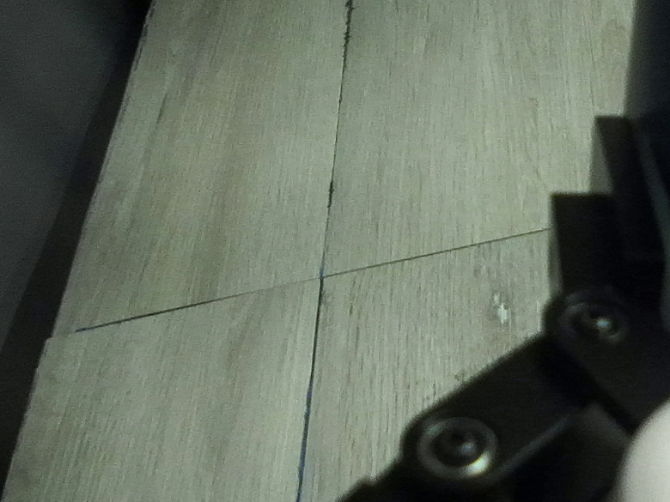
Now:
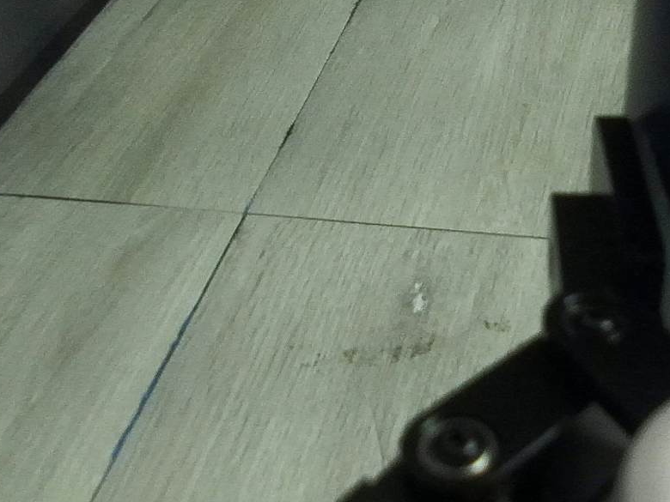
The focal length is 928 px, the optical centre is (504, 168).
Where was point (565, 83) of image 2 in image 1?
[560, 66]
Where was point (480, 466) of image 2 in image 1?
on the gripper
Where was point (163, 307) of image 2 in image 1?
[284, 385]
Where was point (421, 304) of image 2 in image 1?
[505, 313]
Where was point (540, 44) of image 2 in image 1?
[526, 35]
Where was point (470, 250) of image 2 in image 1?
[531, 251]
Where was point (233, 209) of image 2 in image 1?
[309, 277]
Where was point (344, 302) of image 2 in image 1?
[439, 332]
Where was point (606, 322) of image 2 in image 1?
on the gripper
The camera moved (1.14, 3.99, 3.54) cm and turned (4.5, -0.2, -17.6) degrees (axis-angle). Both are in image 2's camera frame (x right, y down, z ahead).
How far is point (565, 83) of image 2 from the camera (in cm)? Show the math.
Match in image 1: (560, 66)
Lens distortion: small
Corrected for the turn = (560, 66) rotated by (-4.5, 0.2, 17.6) degrees = (580, 160)
Parallax in y = 160 − 83 = 77 px
Pixels from centre = 160 − 168 = -8 px
Depth = (focal length × move down − pixels from centre × move ahead) ÷ parallax = (928 × 3.99 − (-8) × 3.54) ÷ 77 = (3702.72 − (-28.32)) ÷ 77 = 3731.04 ÷ 77 = 48.5 cm
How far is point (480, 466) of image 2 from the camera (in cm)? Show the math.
Match in image 1: it moves with the camera, so can't triangulate
Depth ≈ 9.6 cm
